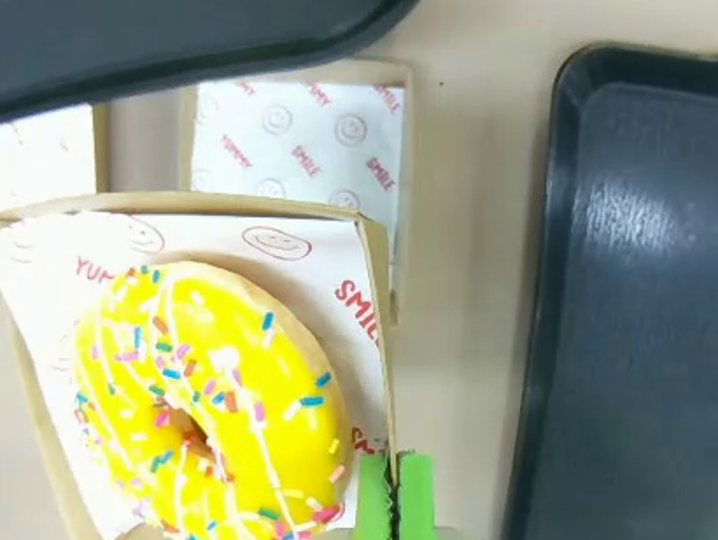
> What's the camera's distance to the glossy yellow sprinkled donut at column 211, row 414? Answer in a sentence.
I'd estimate 15.5 centimetres.
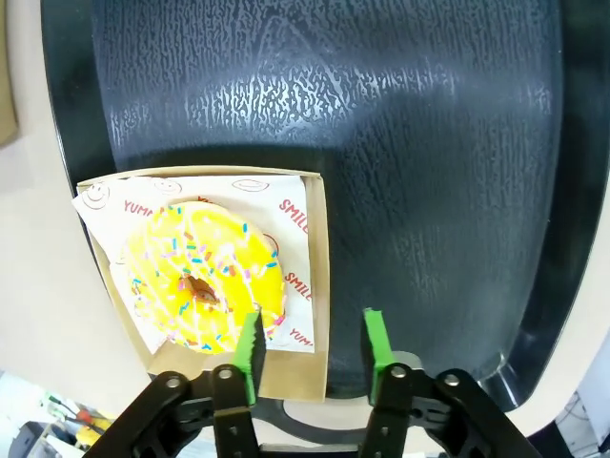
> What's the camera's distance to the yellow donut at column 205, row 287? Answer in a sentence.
I'd estimate 17.8 centimetres.
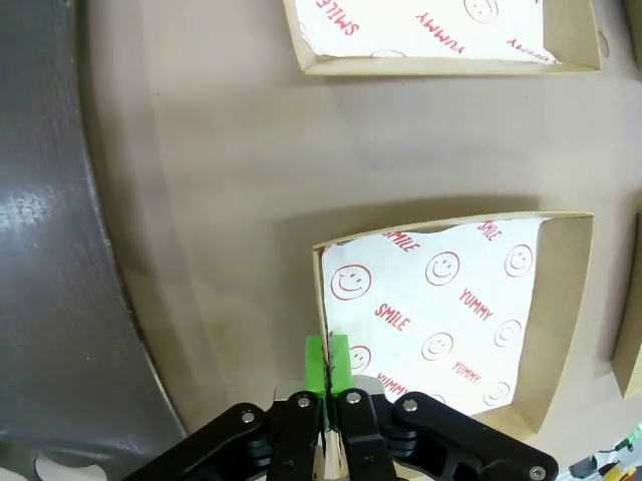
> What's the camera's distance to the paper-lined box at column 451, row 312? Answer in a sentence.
I'd estimate 17.2 centimetres.
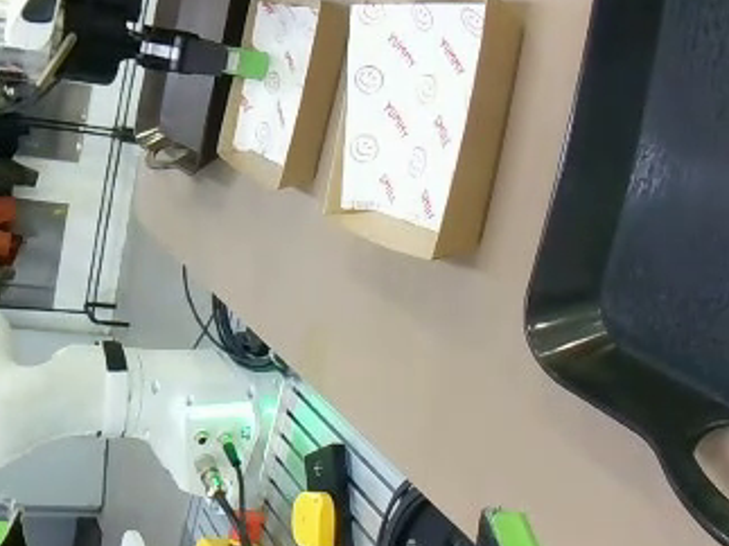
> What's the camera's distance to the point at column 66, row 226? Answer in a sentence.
I'd estimate 415.4 centimetres.
